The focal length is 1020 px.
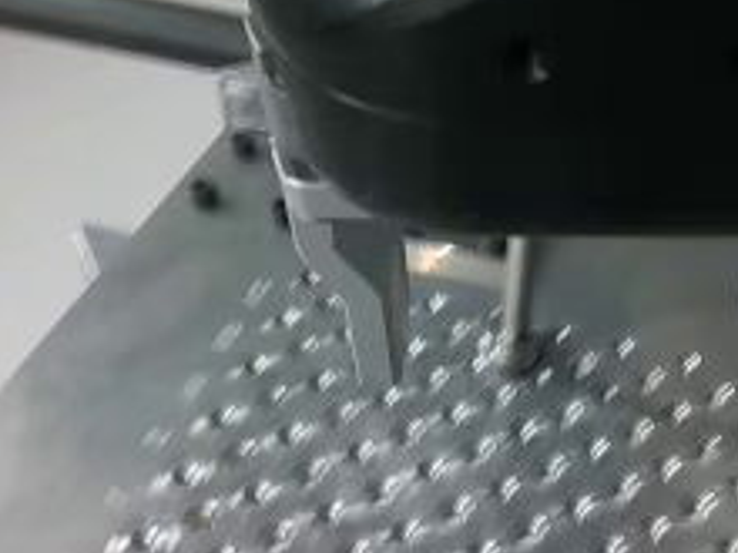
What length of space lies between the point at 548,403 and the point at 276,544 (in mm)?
84

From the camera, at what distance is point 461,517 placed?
0.848 ft

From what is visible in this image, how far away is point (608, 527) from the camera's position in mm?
254

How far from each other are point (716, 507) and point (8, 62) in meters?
1.721

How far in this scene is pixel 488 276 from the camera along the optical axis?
322 millimetres

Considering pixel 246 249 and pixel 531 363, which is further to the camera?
pixel 246 249

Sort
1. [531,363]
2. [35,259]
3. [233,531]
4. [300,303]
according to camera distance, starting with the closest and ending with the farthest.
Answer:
[233,531], [531,363], [300,303], [35,259]

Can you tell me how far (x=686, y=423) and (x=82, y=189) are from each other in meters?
1.363

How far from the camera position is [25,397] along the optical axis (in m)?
0.296

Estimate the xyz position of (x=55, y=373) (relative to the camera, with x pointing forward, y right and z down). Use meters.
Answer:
(0.302, -0.087, 0.028)

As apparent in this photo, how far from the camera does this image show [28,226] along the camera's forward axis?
1479 mm

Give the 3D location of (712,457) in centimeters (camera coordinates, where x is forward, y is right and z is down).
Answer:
(26.8, 9.3, 4.9)

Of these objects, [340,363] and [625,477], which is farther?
[340,363]

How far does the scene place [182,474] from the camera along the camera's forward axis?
273 millimetres

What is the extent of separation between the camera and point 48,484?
273 millimetres

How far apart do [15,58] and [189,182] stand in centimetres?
155.3

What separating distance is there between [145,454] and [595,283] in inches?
5.66

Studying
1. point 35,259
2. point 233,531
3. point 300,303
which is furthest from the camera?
point 35,259

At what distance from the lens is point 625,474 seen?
0.265 m

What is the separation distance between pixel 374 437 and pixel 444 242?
7.8 cm

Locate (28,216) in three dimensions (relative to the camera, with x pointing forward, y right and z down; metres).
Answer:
(1.495, -0.467, -0.083)

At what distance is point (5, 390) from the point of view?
0.978ft

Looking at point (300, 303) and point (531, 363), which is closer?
point (531, 363)
